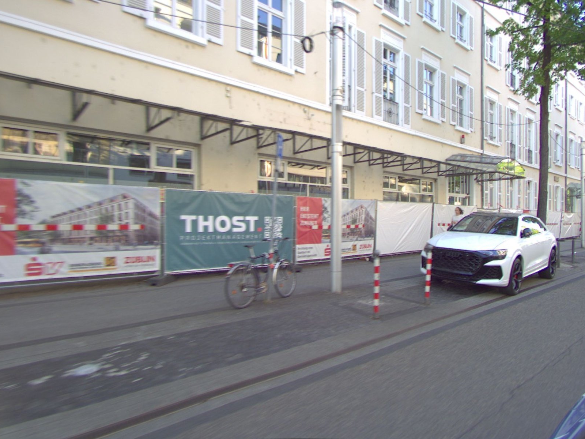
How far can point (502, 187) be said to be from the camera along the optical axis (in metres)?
20.1

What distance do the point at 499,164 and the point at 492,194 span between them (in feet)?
10.0

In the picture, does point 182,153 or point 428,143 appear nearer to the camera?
point 182,153

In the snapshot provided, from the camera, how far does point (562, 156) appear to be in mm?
27232

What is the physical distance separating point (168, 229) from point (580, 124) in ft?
116

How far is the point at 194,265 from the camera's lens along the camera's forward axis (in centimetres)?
828

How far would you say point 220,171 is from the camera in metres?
9.35

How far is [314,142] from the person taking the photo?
11.3 metres

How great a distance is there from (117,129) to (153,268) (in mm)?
2963

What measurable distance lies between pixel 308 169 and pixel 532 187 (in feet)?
59.5

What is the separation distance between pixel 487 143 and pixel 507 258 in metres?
14.0

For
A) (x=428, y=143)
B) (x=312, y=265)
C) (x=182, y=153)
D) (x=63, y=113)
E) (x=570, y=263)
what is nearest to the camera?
(x=63, y=113)

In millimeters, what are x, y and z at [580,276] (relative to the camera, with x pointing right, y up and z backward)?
(7860, -1489, -9702)

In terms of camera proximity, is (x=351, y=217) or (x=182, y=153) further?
(x=351, y=217)

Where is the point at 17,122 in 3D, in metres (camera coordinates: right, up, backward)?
(-5.16, 1.75, -6.93)

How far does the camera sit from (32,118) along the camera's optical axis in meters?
6.96

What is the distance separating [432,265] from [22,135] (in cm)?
1215

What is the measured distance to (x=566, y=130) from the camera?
1092 inches

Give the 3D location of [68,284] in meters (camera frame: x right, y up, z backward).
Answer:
(-4.36, -1.22, -7.21)

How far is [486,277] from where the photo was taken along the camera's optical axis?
7251 mm

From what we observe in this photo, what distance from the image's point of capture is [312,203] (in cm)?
1032

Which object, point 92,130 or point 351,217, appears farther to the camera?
point 351,217

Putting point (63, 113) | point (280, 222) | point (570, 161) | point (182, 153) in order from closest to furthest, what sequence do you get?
point (63, 113) → point (182, 153) → point (280, 222) → point (570, 161)
